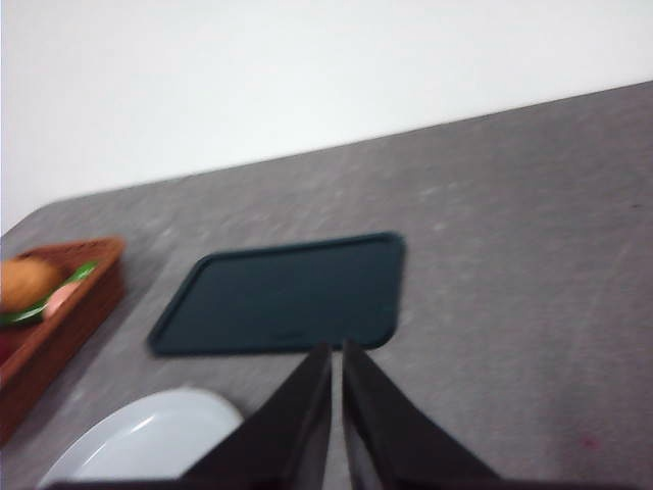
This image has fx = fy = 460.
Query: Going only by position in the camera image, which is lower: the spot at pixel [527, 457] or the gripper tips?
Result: The spot at pixel [527, 457] is lower in the camera image.
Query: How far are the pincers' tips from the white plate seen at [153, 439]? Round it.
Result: I'd put it at 33 centimetres.
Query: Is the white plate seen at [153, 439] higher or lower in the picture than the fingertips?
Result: In the picture, the white plate seen at [153, 439] appears lower than the fingertips.
